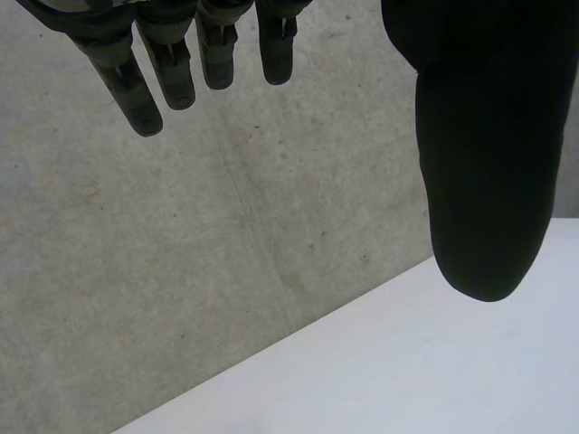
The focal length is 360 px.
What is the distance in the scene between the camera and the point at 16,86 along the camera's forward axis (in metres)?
0.571

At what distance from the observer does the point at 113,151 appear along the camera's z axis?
2.047ft

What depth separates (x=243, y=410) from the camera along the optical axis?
1.811ft

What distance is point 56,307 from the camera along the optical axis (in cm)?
59.7

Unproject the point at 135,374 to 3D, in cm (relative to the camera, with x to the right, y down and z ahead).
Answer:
(-28.3, 28.3, 64.3)

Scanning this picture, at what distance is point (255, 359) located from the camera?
70.0cm

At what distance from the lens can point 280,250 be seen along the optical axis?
0.742 metres

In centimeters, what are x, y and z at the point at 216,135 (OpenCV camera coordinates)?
(-14.3, -16.5, 68.9)

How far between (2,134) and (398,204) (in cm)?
78.0

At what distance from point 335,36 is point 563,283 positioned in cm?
64.5

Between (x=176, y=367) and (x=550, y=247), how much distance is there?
30.03 inches

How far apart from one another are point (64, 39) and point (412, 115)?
72.9 centimetres

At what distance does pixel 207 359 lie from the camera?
0.690 m

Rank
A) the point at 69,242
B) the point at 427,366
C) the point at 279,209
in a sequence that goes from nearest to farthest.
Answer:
the point at 427,366
the point at 69,242
the point at 279,209

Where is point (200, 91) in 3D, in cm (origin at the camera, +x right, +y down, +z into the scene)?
(-17.1, -24.5, 67.5)

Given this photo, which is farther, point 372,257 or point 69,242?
point 372,257

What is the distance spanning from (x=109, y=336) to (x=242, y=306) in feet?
0.801

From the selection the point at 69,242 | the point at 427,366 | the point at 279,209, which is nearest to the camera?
the point at 427,366

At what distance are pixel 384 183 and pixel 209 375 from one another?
55.9 cm

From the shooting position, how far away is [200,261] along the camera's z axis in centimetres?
68.2

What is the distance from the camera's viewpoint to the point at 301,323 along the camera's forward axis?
2.495ft

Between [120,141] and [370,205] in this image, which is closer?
[120,141]
